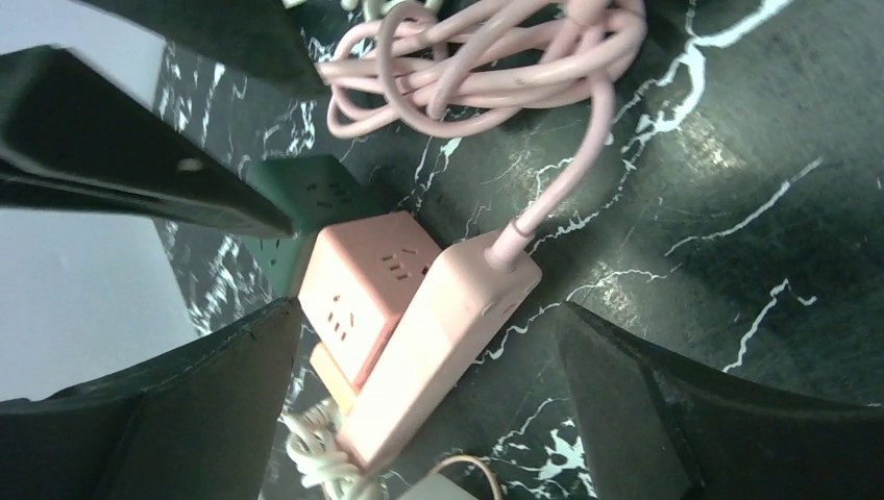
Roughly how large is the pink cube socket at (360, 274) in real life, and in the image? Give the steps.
Real size ≈ 7.9 cm
Endpoints: (322, 341), (397, 212)
Size in the image = √((397 - 322)² + (341 - 212)²) = 149 px
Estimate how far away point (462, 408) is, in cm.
26.0
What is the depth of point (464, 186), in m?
0.231
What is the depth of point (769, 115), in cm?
14.1
